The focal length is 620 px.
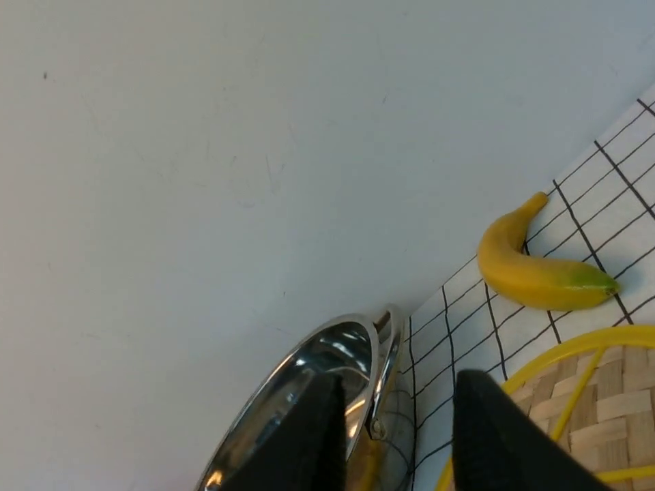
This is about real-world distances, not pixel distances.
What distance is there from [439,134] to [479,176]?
0.184 feet

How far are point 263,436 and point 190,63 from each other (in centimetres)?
36.2

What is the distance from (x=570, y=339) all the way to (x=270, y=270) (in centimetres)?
31.6

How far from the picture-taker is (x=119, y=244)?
623mm

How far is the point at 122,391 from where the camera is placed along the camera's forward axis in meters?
0.696

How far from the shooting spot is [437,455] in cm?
44.2

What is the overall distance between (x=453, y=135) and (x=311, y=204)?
0.148 metres

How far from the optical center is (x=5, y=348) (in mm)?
679

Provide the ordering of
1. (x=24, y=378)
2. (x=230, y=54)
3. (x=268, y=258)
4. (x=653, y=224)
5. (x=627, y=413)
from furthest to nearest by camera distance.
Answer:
(x=24, y=378), (x=268, y=258), (x=230, y=54), (x=653, y=224), (x=627, y=413)

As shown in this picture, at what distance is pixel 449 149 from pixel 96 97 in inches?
12.42

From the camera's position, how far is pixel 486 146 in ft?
1.834

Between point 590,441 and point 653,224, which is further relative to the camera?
point 653,224

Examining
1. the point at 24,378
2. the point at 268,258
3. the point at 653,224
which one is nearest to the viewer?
the point at 653,224

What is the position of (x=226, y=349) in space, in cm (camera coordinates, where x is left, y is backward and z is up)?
(10.7, -66.7, -11.1)

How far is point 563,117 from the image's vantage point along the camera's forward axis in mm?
541

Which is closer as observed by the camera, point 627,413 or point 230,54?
point 627,413

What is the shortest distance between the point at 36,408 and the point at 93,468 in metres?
0.099

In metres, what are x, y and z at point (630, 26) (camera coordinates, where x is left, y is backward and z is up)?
(-0.252, -0.504, 0.183)

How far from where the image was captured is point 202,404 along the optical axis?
698mm

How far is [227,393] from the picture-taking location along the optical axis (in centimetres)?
69.1

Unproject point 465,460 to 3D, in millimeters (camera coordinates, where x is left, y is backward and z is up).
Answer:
(-23, -102, -36)

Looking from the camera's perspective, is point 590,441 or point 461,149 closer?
point 590,441

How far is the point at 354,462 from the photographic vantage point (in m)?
0.405
